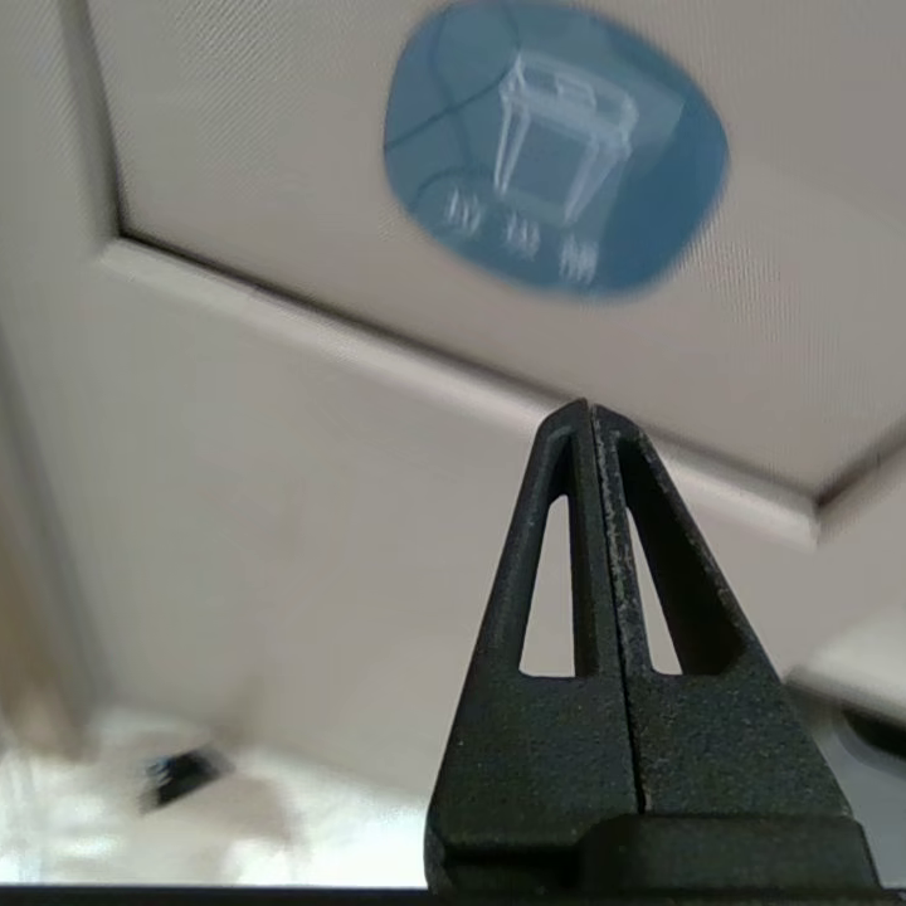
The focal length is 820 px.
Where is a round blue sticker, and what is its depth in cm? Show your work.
Position in the image: (554, 136)
Endpoints: (394, 77), (707, 216)
Span in the image = √((707 - 394)² + (216 - 77)²) = 342 px
Physical span ≈ 9.2 cm
Depth = focal length × physical span / span in the image = 820 × 9.2 / 342 = 22.1 cm
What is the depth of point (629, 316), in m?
0.27
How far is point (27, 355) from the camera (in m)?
0.32
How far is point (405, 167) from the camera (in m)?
0.24
